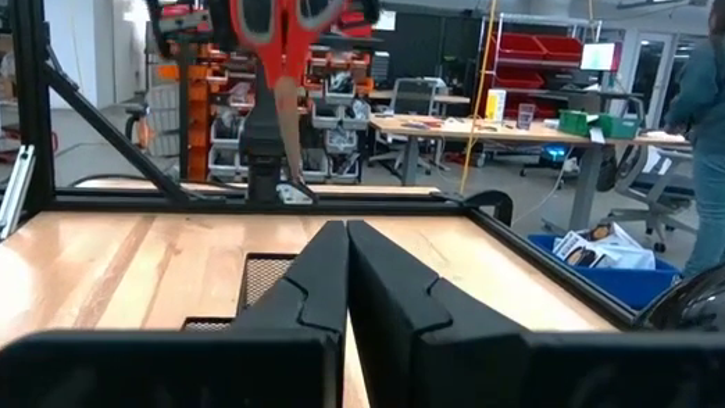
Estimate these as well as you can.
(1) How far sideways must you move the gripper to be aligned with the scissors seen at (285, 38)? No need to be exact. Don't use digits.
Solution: left: two centimetres
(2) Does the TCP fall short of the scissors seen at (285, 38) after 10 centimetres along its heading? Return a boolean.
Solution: true
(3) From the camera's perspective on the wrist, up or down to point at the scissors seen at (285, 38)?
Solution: up
